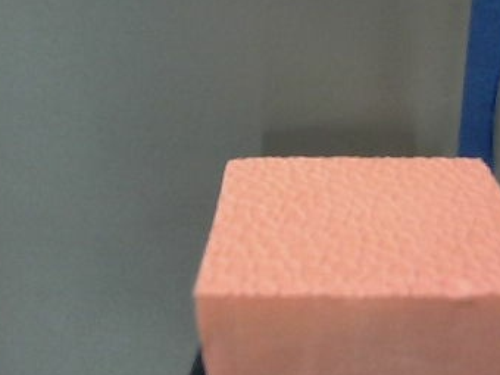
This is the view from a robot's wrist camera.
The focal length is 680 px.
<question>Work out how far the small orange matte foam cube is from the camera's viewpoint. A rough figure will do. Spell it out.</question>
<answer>one hundred four millimetres</answer>
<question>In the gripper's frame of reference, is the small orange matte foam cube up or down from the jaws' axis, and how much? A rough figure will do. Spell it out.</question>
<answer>thirty-two millimetres up</answer>
